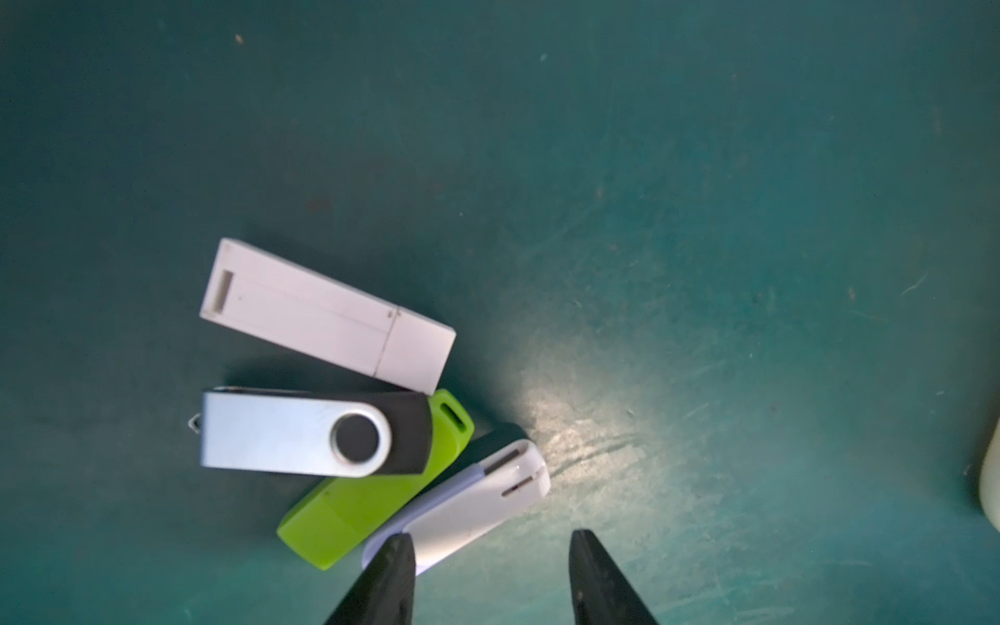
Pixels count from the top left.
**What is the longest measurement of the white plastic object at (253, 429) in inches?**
Somewhere around 1.7 inches.

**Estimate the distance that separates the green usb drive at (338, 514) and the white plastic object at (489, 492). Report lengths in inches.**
I get 1.6 inches.

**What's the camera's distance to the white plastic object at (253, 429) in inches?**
3.2 inches from the camera.

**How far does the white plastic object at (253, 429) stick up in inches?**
It's 0.6 inches tall.

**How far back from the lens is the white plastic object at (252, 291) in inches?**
Around 3.2 inches.

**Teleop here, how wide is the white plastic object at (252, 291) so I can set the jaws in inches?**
That'd be about 0.7 inches.

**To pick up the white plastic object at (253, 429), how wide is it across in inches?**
I'd put it at 0.7 inches.

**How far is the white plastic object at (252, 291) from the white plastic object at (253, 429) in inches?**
Looks like 1.2 inches.

